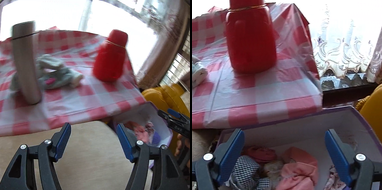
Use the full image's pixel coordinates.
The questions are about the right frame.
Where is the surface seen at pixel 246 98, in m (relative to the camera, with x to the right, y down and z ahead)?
(-0.085, 0.007, 0.267)

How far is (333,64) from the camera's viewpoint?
3.323 ft

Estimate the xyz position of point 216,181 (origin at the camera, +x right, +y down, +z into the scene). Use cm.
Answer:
(-3.9, 4.8, 5.4)

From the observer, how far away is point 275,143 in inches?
12.50

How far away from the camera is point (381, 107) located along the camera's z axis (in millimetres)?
449

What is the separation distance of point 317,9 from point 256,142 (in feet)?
2.59

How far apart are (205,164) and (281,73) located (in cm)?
29.1

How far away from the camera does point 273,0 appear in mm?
615

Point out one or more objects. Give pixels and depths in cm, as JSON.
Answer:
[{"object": "red flask", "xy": [250, 33], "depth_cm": 25.9}, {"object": "black-and-white checked cloth", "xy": [248, 179], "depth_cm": 18.3}, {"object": "red-checked tablecloth", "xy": [261, 91], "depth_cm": 28.2}, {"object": "floral scrap", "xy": [332, 185], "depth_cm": 23.4}, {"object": "pink cloth", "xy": [298, 179], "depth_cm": 21.6}]

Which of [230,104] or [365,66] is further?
[365,66]

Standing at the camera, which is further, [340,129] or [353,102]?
[353,102]

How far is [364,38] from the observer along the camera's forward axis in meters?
0.90

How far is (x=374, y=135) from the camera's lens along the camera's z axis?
8.80 inches

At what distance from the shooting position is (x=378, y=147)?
0.21 m

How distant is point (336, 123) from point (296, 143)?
118 millimetres

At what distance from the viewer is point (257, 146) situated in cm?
30.5

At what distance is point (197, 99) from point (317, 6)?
79.4 cm

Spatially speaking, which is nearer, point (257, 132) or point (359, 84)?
point (257, 132)
